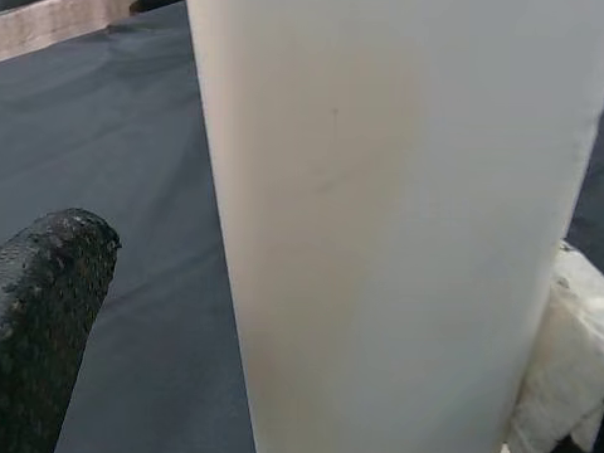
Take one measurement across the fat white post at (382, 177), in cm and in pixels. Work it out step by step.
Physical size ≈ 4.5 cm
Edges: (214, 177), (583, 177)
Size in the image = 583 − 214 = 369 px
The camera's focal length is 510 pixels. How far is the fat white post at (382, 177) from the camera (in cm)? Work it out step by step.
Depth = focal length × physical size / size in the image = 510 × 4.5 / 369 = 6.2 cm
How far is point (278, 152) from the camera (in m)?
0.061
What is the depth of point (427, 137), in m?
0.058
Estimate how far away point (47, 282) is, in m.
0.073
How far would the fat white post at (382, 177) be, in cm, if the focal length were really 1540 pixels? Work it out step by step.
Depth = focal length × physical size / size in the image = 1540 × 4.5 / 369 = 18.8 cm
